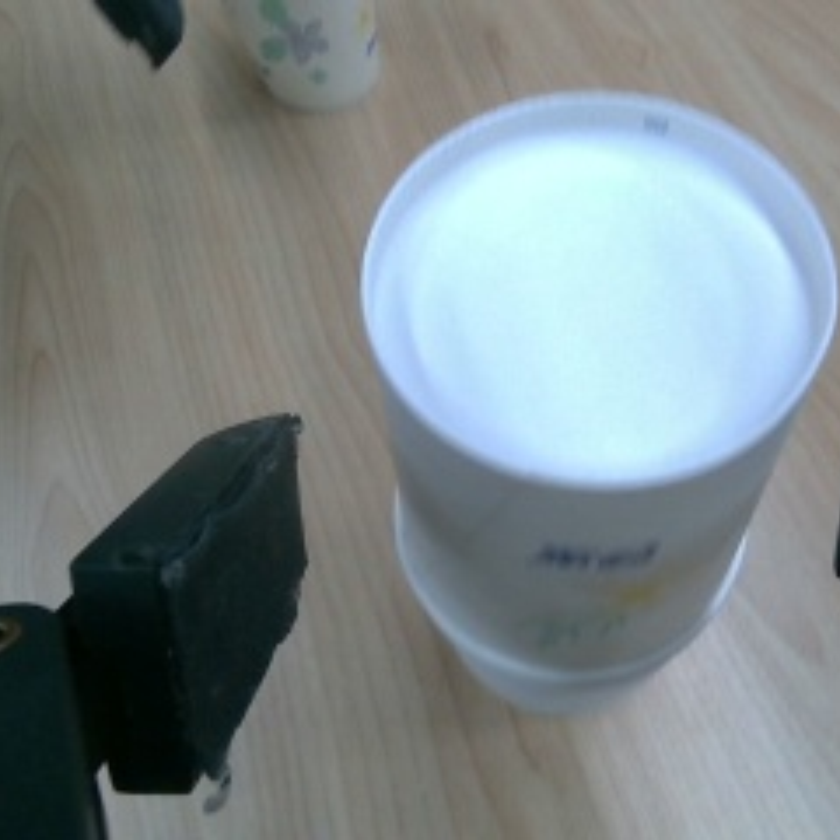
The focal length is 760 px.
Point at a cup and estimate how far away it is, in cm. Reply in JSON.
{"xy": [306, 36], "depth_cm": 30.4}
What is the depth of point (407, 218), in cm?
10.0
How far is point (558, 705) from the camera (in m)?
0.205
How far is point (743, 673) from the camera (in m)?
0.237
